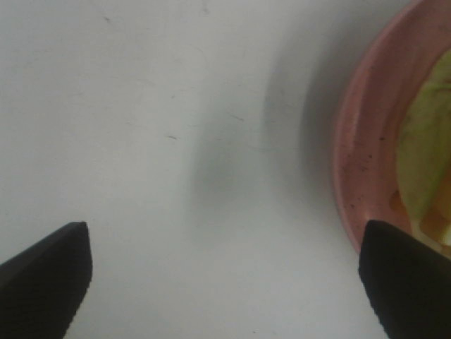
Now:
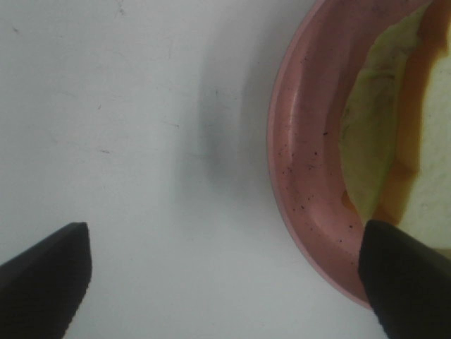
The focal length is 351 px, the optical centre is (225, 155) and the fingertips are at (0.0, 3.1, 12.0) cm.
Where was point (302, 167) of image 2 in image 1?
[356, 168]
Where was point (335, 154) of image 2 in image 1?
[389, 158]
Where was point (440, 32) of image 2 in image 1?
out of view
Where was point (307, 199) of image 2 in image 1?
[357, 199]
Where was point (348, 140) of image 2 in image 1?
[406, 146]
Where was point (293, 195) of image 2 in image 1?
[345, 194]
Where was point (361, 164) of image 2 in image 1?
[416, 169]
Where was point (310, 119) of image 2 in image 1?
[369, 123]
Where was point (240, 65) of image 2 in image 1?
[308, 68]
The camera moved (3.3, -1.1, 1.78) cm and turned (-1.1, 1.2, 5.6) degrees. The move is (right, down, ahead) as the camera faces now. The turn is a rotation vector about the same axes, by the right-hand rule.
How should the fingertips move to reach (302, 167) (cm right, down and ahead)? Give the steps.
Match in image 1: (356, 168)
Lens distortion: small
Corrected for the turn = (356, 168) rotated by (1.1, -1.2, -5.6) degrees = (348, 149)
Disparity in x = 348 − 302 = 46 px
Pixels from centre = 348 − 225 = 123 px
Depth = (focal length × move right − pixels from centre × move ahead) ÷ disparity = (351 × 3.3 − 123 × 1.78) ÷ 46 = (1158.3 − 218.94) ÷ 46 = 939.36 ÷ 46 = 20.4 cm
Right of the camera = (x − centre x) × depth ÷ focal length = (302 − 225) × 20.4 ÷ 351 = 4.5 cm
Down from the camera = (y − centre y) × depth ÷ focal length = (167 − 155) × 20.4 ÷ 351 = 0.7 cm
From the fingertips = (right, down, depth) − fingertips = (4.5, 0.7, 20.4) − (0.0, 3.1, 12.0) = (4.5, -2.4, 8.4) cm
Would the fingertips close on that exact spot? no
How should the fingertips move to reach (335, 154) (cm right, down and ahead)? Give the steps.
Match in image 1: (389, 158)
Lens distortion: small
Corrected for the turn = (389, 158) rotated by (1.1, -1.2, -5.6) degrees = (379, 136)
Disparity in x = 379 − 335 = 44 px
Pixels from centre = 379 − 225 = 154 px
Depth = (focal length × move right − pixels from centre × move ahead) ÷ disparity = (351 × 3.3 − 154 × 1.78) ÷ 44 = (1158.3 − 274.12) ÷ 44 = 884.18 ÷ 44 = 20.1 cm
Right of the camera = (x − centre x) × depth ÷ focal length = (335 − 225) × 20.1 ÷ 351 = 6.3 cm
Down from the camera = (y − centre y) × depth ÷ focal length = (154 − 155) × 20.1 ÷ 351 = -0.1 cm
From the fingertips = (right, down, depth) − fingertips = (6.3, -0.1, 20.1) − (0.0, 3.1, 12.0) = (6.3, -3.2, 8.1) cm
Would the fingertips close on that exact spot? no
